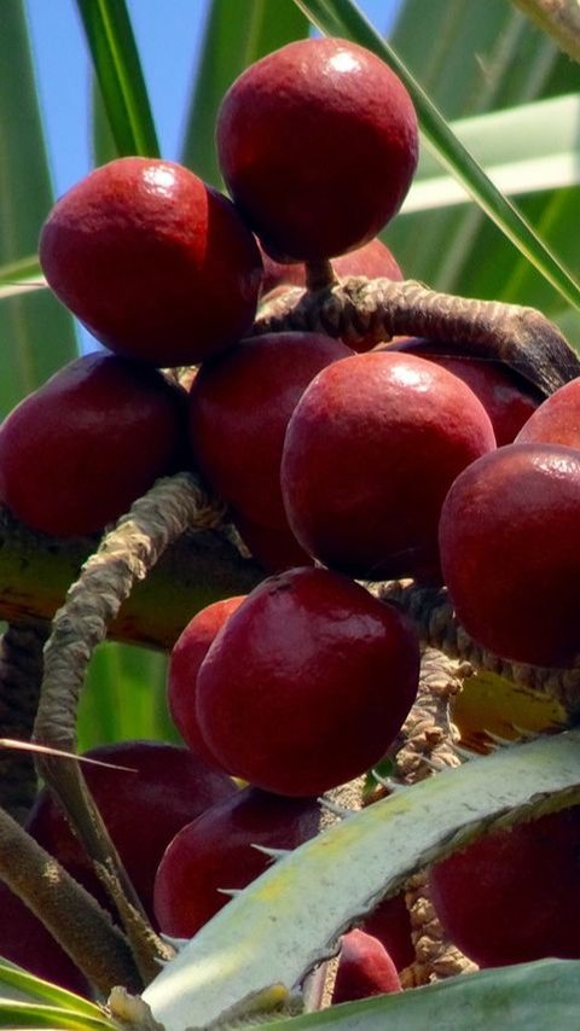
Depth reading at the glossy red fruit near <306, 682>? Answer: 69.9 centimetres
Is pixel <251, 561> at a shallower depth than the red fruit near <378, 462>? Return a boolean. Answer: false
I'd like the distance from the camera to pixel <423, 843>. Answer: 60.0 centimetres
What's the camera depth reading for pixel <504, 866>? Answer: 69.4 centimetres
